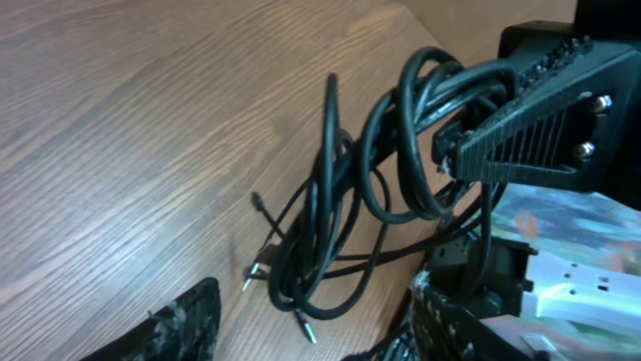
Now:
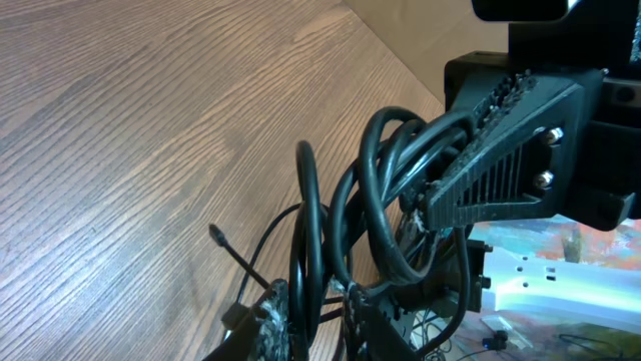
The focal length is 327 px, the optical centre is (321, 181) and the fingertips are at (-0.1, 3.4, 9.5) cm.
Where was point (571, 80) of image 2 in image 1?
[630, 46]
